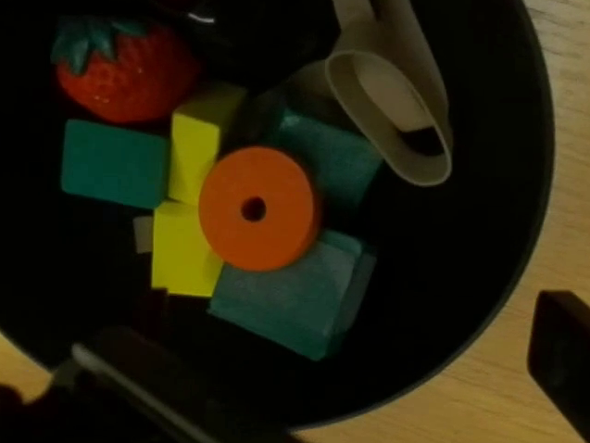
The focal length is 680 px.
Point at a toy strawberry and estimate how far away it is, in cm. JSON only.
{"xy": [129, 67], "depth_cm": 19.1}
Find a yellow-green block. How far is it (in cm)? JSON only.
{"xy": [203, 118], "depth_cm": 20.5}
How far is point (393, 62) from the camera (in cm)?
18.6
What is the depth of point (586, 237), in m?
0.242
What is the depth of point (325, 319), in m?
0.206
